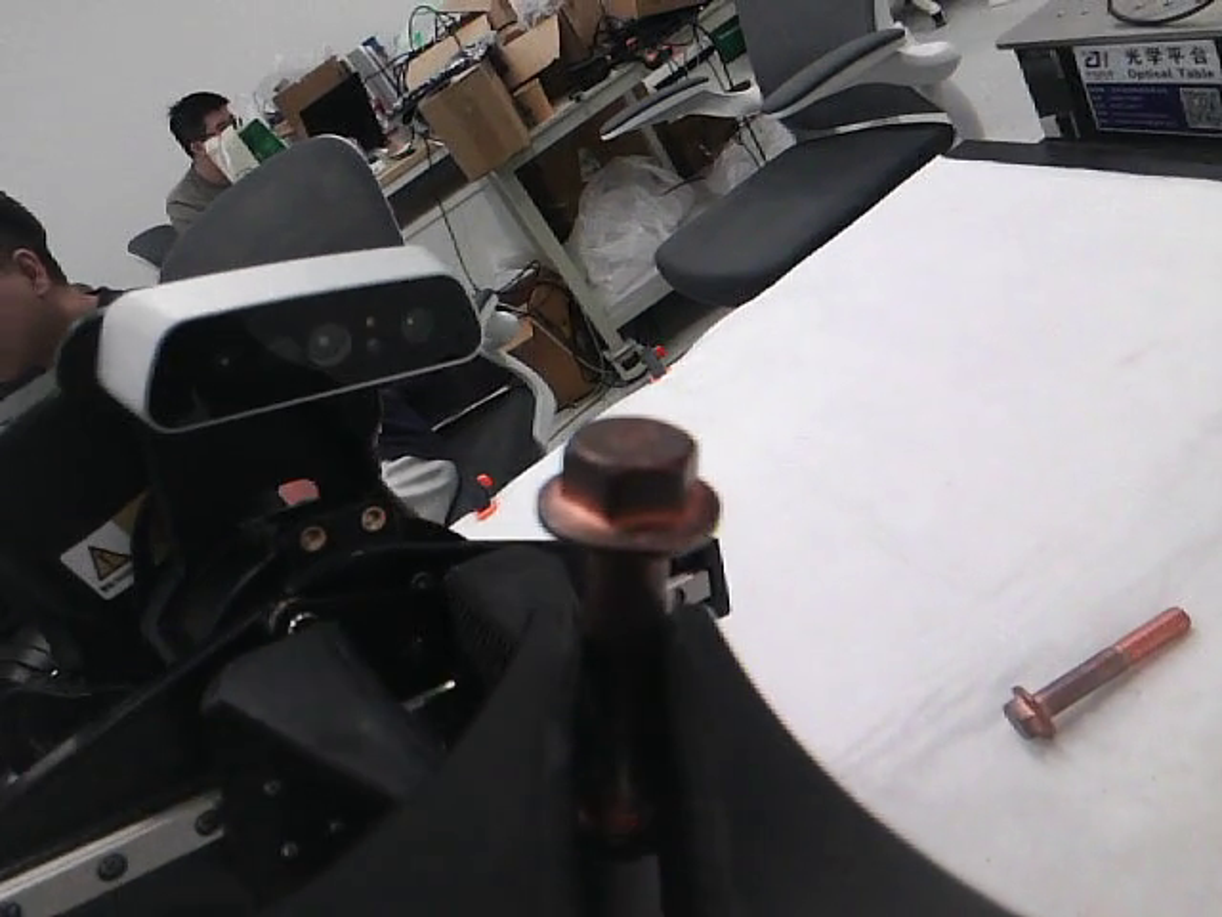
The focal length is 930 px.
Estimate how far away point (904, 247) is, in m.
0.653
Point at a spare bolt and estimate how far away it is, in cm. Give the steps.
Location: (1100, 675)
Opposite edges: (1014, 728), (1169, 608)
Apparent size = sqrt((1169 - 1014)^2 + (728 - 608)^2) = 196 px
Physical size: about 7.0 cm
Distance from the camera = focal length * physical size / apparent size = 930 * 7.0 / 196 = 33.2 cm
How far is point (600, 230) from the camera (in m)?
2.481
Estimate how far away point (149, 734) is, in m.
0.134
